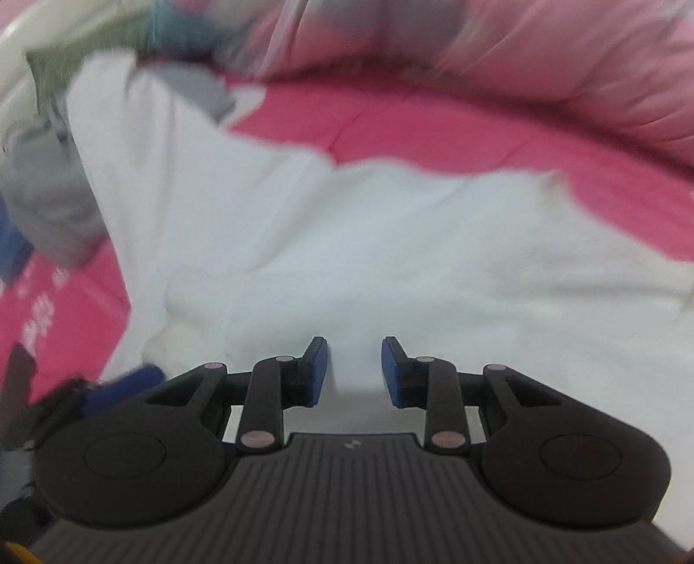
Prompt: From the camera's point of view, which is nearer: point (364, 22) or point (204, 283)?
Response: point (204, 283)

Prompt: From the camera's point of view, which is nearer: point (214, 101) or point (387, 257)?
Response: point (387, 257)

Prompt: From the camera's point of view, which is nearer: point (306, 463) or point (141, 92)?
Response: point (306, 463)

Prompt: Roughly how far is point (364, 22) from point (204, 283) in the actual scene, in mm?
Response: 250 mm

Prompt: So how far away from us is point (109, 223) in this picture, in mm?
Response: 225 mm

